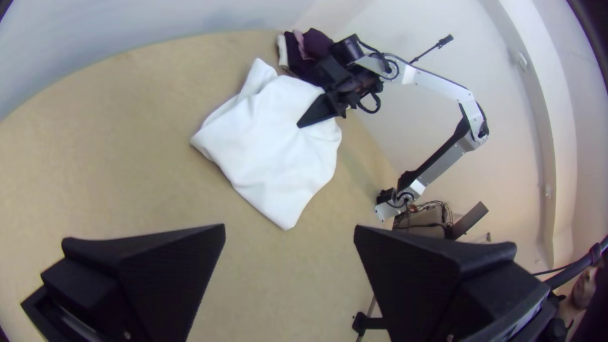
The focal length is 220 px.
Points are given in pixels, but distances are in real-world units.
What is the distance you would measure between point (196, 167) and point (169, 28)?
375 millimetres

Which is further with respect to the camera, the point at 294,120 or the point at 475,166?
the point at 475,166

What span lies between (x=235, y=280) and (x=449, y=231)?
110.2 cm

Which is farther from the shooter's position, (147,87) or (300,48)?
(300,48)

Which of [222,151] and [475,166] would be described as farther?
[475,166]

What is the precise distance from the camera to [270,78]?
42.2 centimetres

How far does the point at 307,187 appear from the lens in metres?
0.41

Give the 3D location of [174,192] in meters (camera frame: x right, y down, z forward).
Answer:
(-0.160, 0.024, 0.278)

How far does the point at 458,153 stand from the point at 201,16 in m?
0.74

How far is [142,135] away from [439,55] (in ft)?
6.38

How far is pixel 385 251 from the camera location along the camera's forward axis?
78 mm

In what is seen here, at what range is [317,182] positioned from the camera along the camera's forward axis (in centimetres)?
42.3

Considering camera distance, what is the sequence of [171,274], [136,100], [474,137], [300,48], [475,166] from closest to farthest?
[171,274]
[136,100]
[474,137]
[300,48]
[475,166]

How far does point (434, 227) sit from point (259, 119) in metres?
1.03

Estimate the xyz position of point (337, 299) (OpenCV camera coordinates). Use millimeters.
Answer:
(97, 246, 377)

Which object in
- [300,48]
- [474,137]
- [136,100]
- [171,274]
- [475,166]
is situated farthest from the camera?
[475,166]

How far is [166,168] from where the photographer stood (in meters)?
0.28

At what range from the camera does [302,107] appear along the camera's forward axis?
42.1cm

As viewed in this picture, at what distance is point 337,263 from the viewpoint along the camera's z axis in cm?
41.7

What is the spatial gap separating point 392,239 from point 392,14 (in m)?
1.97

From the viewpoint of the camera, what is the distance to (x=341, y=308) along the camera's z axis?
37.2 cm

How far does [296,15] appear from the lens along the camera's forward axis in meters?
0.80

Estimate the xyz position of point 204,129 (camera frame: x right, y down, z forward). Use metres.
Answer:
(-0.131, -0.071, 0.317)
